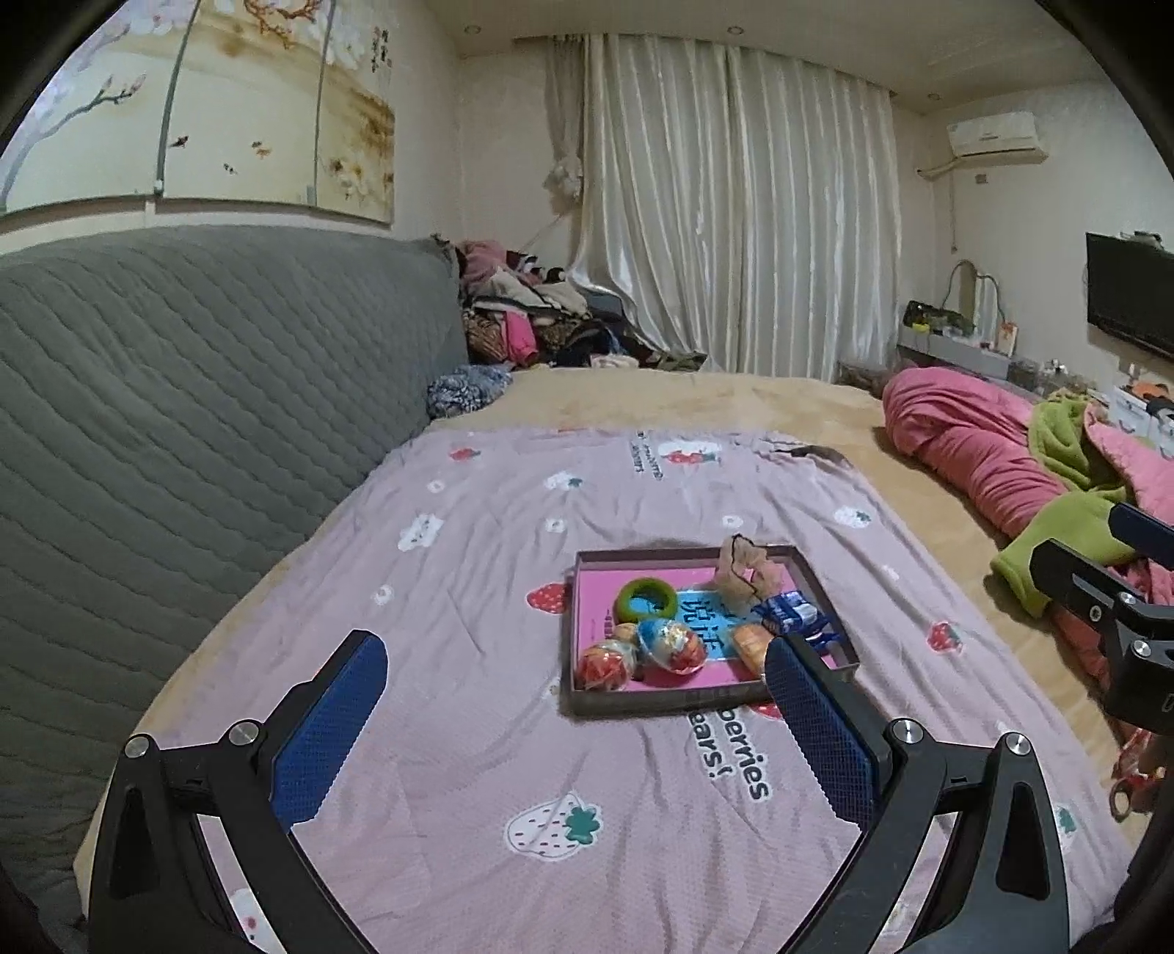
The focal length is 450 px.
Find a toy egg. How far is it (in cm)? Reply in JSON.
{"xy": [670, 643], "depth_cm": 41.8}
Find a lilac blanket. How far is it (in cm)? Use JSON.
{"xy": [478, 820], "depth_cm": 28.8}
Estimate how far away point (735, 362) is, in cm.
263.5
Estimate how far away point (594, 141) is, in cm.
202.9
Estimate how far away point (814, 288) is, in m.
2.39
